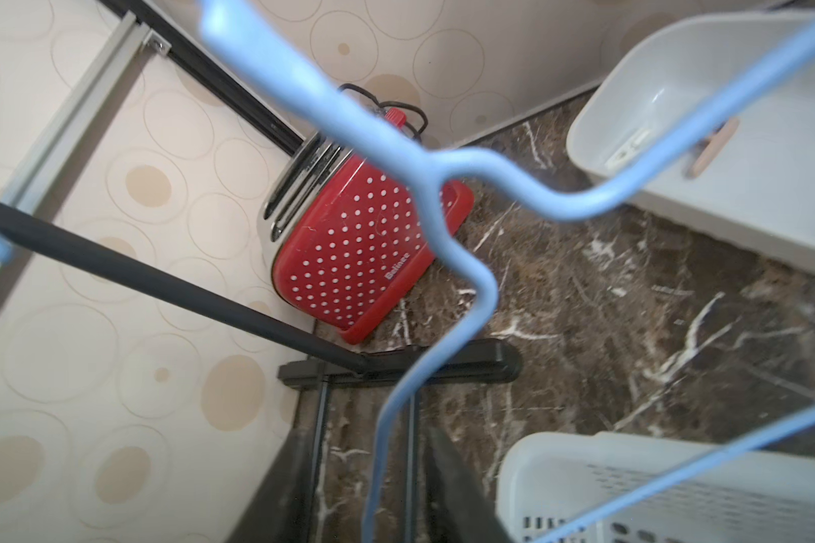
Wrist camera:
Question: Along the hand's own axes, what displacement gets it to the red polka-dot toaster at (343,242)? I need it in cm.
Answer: 3.0 to the left, 8.8 down, 31.4 forward

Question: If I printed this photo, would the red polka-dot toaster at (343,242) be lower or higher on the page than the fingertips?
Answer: higher

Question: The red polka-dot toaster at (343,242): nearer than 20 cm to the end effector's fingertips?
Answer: no

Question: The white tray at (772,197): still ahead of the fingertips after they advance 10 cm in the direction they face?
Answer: yes

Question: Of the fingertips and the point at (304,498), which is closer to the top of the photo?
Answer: the fingertips

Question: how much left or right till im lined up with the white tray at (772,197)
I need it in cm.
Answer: 33.2 to the right

